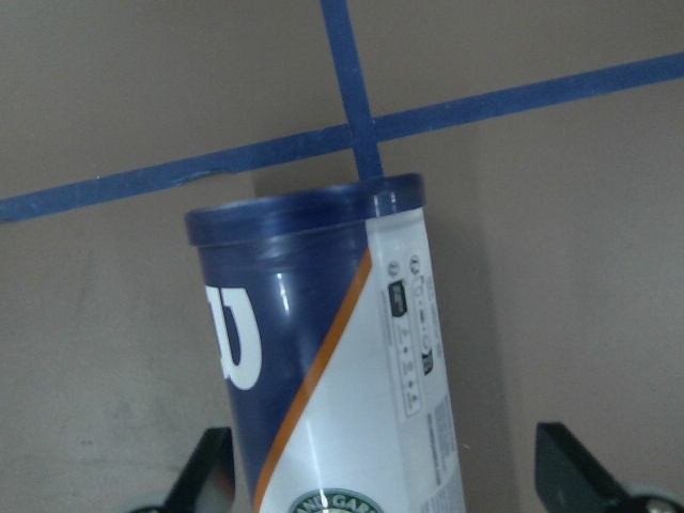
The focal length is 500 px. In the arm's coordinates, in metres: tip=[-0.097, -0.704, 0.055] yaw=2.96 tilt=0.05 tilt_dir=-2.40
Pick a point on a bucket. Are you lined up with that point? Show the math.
Bucket: at (332, 364)
Spot straight below the gripper: (380, 436)
Error right in the image ≈ -0.015 m
Error up in the image ≈ 0.030 m
Image right, in the arm's axes = (cos(yaw), sin(yaw)) = (cos(2.96), sin(2.96)) = (-0.984, 0.181)
Image up, in the arm's axes = (-sin(yaw), cos(yaw)) = (-0.181, -0.984)
Move = error right · image right + error up · image up = -0.015 · (-0.984, 0.181) + 0.030 · (-0.181, -0.984) = (0.009, -0.032) m
Goal = tip + move = (-0.097, -0.704) + (0.009, -0.032) = (-0.088, -0.736) m
Distance to move = √(0.009² + (-0.032)²) = 0.033 m
Lined up (within 0.02 m)? 0.033 ≥ 0.02, so no
